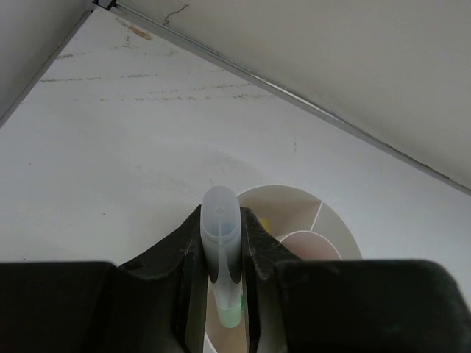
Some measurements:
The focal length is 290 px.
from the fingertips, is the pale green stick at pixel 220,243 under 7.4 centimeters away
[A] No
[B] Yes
B
